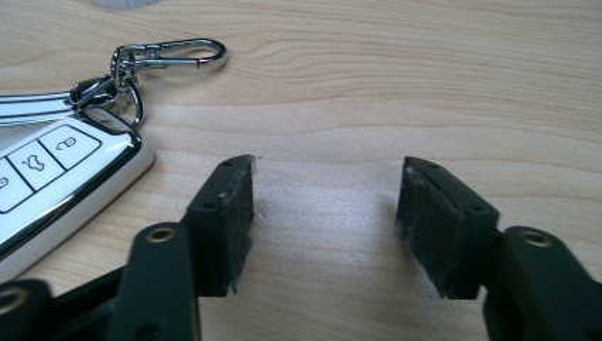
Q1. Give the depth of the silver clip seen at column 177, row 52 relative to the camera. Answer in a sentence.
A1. I'd estimate 14.6 centimetres.

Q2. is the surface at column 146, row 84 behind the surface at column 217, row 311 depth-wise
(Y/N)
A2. Y

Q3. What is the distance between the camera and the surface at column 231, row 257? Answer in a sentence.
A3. The camera is 7.2 centimetres from the surface at column 231, row 257.

